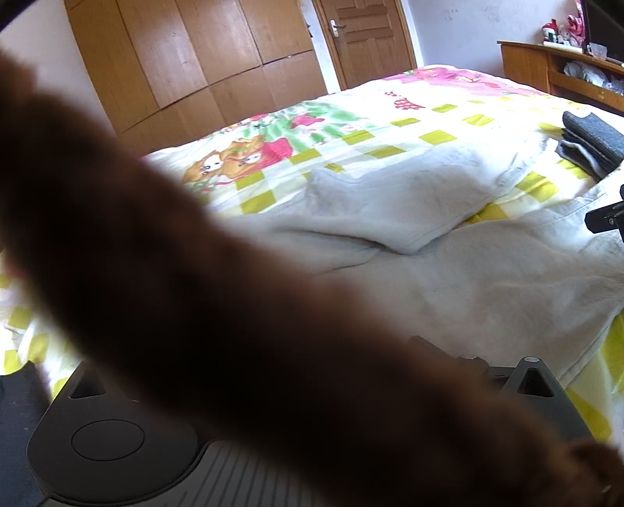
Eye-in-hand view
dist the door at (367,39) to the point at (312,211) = 296.6cm.
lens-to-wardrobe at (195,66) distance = 165.9cm.
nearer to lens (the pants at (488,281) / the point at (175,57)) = The pants at (488,281).
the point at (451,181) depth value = 33.1cm.
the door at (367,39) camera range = 222.3cm.
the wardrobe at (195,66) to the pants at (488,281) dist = 232.6cm.
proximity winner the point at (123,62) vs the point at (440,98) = The point at (440,98).
